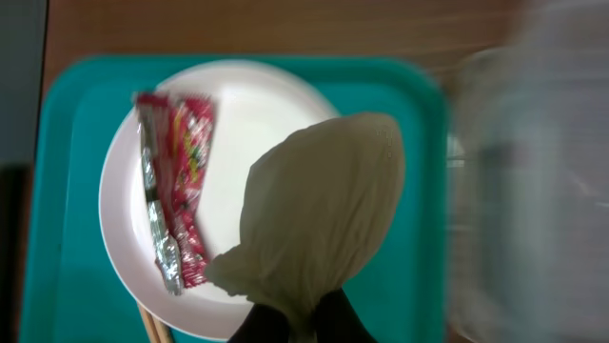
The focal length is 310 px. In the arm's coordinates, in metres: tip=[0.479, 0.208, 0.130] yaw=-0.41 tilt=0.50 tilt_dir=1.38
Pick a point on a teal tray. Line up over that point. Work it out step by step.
Teal tray: pixel (79, 303)
Spot straight below the gripper: (323, 229)
Offset right in the picture ≈ -0.195 m
Offset up in the picture ≈ -0.065 m
Picture right, in the arm's axes = (cos(yaw), sin(yaw)) = (cos(-0.41), sin(-0.41)) = (0.917, -0.399)
Picture up, in the arm's axes = (-sin(yaw), cos(yaw)) = (0.399, 0.917)
Move = offset right × picture right + offset up × picture up = -0.195 × (0.917, -0.399) + (-0.065) × (0.399, 0.917) = (-0.205, 0.018) m
Target = tip + move = (0.479, 0.208) + (-0.205, 0.018) = (0.274, 0.226) m
Length of the move = √((-0.205)² + 0.018²) = 0.206 m
Already lined up (within 0.02 m)? 0.206 ≥ 0.02, so no
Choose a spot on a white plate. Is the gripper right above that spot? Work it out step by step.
White plate: pixel (271, 105)
Spot straight below the gripper: (323, 229)
Offset right in the picture ≈ -0.035 m
Offset up in the picture ≈ 0.086 m
Picture right, in the arm's axes = (cos(yaw), sin(yaw)) = (cos(-0.41), sin(-0.41)) = (0.917, -0.399)
Picture up, in the arm's axes = (-sin(yaw), cos(yaw)) = (0.399, 0.917)
Move = offset right × picture right + offset up × picture up = -0.035 × (0.917, -0.399) + 0.086 × (0.399, 0.917) = (0.002, 0.093) m
Target = tip + move = (0.479, 0.208) + (0.002, 0.093) = (0.481, 0.301) m
Length of the move = √(0.002² + 0.093²) = 0.093 m
Lined up (within 0.02 m)? 0.093 ≥ 0.02, so no
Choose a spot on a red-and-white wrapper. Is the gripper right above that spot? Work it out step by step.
Red-and-white wrapper: pixel (178, 114)
Spot straight below the gripper: (323, 229)
Offset right in the picture ≈ -0.100 m
Offset up in the picture ≈ 0.079 m
Picture right, in the arm's axes = (cos(yaw), sin(yaw)) = (cos(-0.41), sin(-0.41)) = (0.917, -0.399)
Picture up, in the arm's axes = (-sin(yaw), cos(yaw)) = (0.399, 0.917)
Move = offset right × picture right + offset up × picture up = -0.100 × (0.917, -0.399) + 0.079 × (0.399, 0.917) = (-0.060, 0.112) m
Target = tip + move = (0.479, 0.208) + (-0.060, 0.112) = (0.419, 0.320) m
Length of the move = √((-0.060)² + 0.112²) = 0.127 m
Lined up (within 0.02 m)? 0.127 ≥ 0.02, so no
